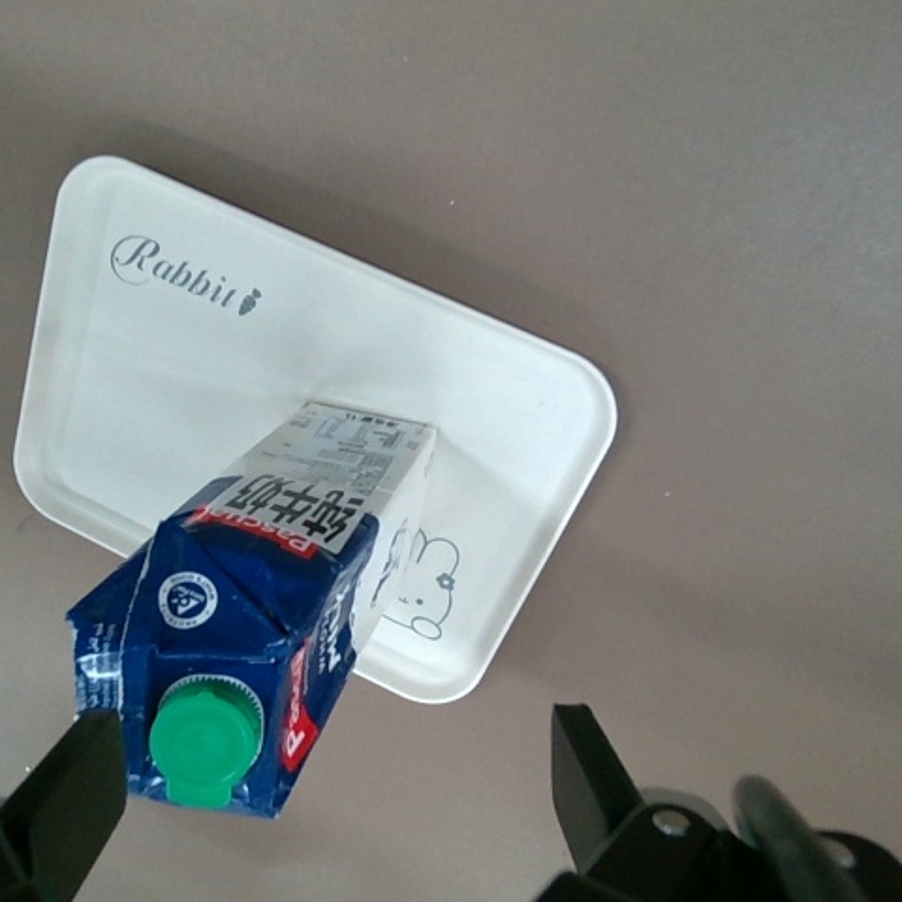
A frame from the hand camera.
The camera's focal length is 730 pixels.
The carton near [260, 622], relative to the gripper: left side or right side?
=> left
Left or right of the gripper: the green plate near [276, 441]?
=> green plate not found
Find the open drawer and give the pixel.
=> no open drawer in view
